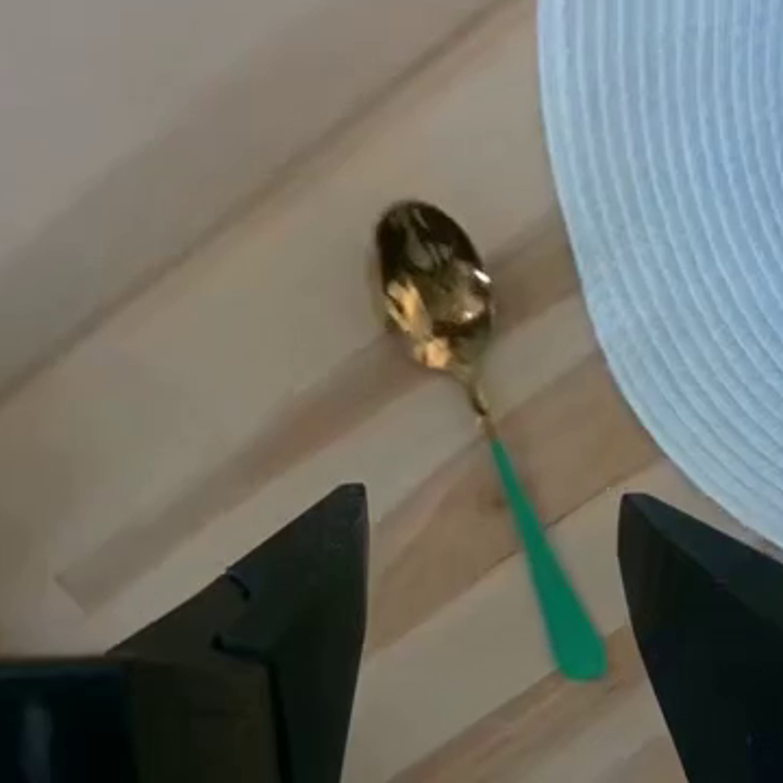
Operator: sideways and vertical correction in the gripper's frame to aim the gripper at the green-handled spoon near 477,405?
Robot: right: 0.2 centimetres / down: 2.3 centimetres
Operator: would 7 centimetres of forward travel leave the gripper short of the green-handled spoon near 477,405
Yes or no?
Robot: yes
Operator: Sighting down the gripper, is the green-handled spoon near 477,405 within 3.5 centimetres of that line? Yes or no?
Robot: yes
